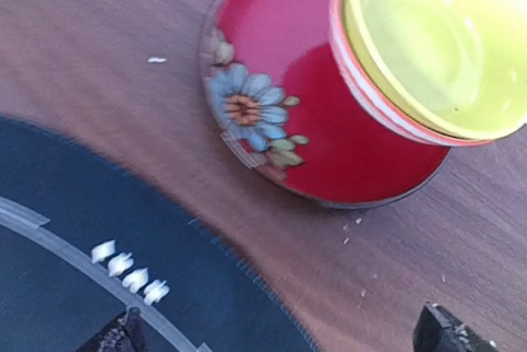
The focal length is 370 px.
The left/right gap between the gripper fingers and the red flowered saucer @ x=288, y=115 measures 0.003 m to the right.
The approach depth from the fingertips to the red flowered saucer is about 0.123 m.
